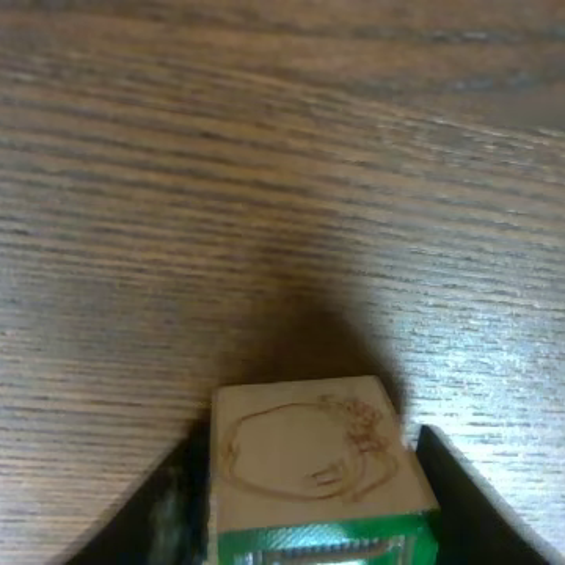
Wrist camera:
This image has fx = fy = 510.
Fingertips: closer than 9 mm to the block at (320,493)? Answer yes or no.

No

